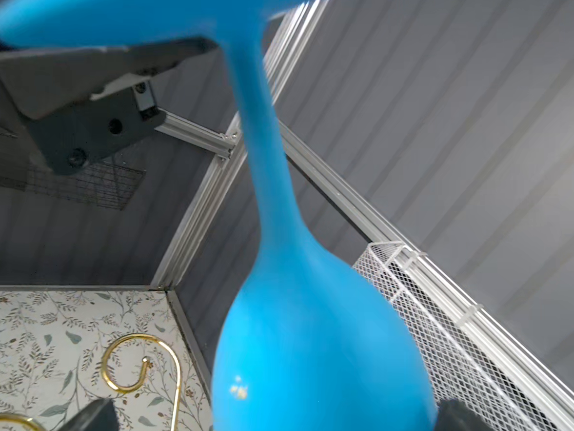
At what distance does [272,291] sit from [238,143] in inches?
26.09

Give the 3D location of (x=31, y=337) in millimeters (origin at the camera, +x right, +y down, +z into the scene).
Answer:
(-433, 194, 535)

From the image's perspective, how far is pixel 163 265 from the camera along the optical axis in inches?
32.52

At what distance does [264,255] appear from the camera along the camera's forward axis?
0.08m

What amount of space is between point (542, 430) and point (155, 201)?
2.308 feet

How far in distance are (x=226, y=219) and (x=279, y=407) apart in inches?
27.04

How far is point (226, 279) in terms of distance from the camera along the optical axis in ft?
2.36

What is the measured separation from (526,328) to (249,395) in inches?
15.56

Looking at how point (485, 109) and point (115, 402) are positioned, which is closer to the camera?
point (485, 109)

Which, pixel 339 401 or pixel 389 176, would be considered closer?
pixel 339 401

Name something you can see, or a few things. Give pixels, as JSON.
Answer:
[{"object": "blue wine glass", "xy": [323, 402]}, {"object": "stem", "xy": [262, 148]}]

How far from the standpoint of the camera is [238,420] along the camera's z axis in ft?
0.27

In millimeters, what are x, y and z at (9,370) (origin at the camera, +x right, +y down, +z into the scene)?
(-425, 223, 478)

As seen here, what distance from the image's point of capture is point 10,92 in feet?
0.35

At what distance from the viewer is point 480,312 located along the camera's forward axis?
0.38 meters

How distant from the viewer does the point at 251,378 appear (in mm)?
82

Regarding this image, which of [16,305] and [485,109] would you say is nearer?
[485,109]

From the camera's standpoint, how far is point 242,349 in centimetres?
8.5
